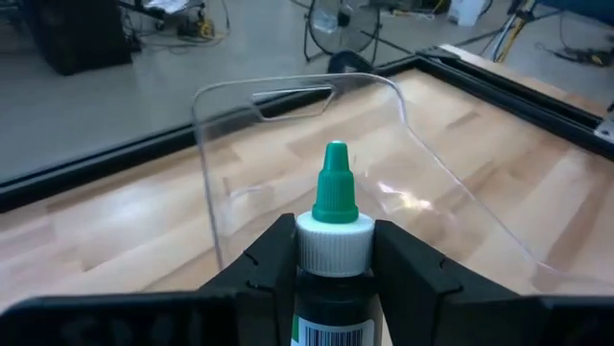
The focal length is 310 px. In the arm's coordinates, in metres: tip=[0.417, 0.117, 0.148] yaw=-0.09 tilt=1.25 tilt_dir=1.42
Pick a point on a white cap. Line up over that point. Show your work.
White cap: at (334, 244)
Going straight down, the gripper lands at: (338, 230)
Error right in the image ≈ -0.004 m
Error up in the image ≈ -0.013 m
Image right, in the arm's axes = (cos(yaw), sin(yaw)) = (cos(-0.09), sin(-0.09)) = (0.996, -0.090)
Image up, in the arm's axes = (-sin(yaw), cos(yaw)) = (0.090, 0.996)
Move = error right · image right + error up · image up = -0.004 · (0.996, -0.090) + (-0.013) · (0.090, 0.996) = (-0.005, -0.013) m
Goal = tip + move = (0.417, 0.117) + (-0.005, -0.013) = (0.412, 0.104) m
Distance to move = √((-0.005)² + (-0.013)²) = 0.014 m
Lined up to begin with (within 0.02 m)? 0.014 < 0.02, so yes
